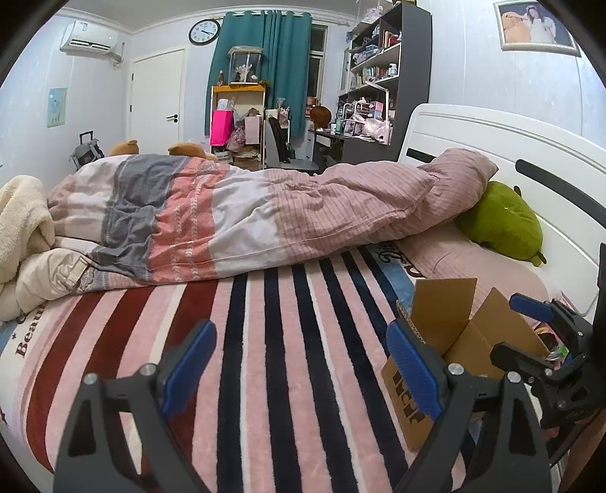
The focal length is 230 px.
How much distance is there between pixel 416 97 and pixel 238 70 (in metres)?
1.963

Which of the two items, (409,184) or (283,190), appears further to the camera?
(283,190)

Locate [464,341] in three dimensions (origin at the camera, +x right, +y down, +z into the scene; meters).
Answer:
(0.268, 0.139, 0.296)

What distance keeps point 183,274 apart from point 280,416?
1.170ft

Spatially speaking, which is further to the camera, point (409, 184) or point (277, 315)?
point (409, 184)

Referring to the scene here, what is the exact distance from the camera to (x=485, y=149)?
68.4cm

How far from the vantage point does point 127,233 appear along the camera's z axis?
0.447 m

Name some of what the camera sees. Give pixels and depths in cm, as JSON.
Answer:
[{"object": "striped bed", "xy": [264, 341], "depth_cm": 37.2}]

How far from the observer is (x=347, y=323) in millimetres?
425

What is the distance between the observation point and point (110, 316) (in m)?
0.339

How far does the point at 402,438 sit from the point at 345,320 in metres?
0.248

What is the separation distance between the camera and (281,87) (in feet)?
7.089

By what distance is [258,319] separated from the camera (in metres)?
0.414

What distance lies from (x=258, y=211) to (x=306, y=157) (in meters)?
2.376

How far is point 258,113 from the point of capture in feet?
7.447

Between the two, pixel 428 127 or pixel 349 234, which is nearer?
pixel 349 234

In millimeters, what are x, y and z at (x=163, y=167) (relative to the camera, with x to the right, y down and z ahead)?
(-394, -254, 542)

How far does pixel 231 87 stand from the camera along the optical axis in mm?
1978
